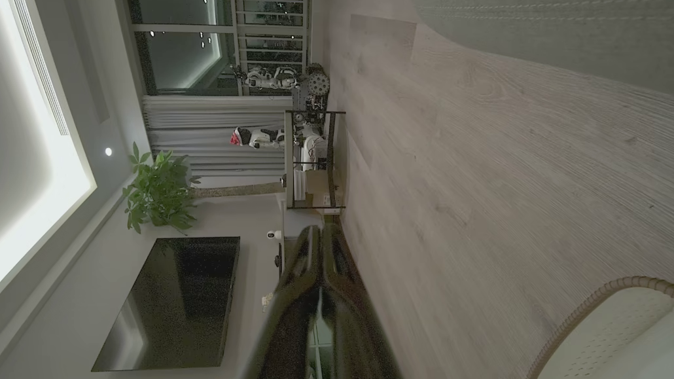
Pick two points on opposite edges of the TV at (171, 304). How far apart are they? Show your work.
True span ≈ 73.5 cm
Opposite edges: (126, 298), (229, 313)
Apparent span = sqrt((229 - 126)^2 + (313 - 298)^2) = 104 px
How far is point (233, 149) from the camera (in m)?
3.897
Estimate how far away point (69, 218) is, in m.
2.913
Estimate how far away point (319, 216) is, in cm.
261.4
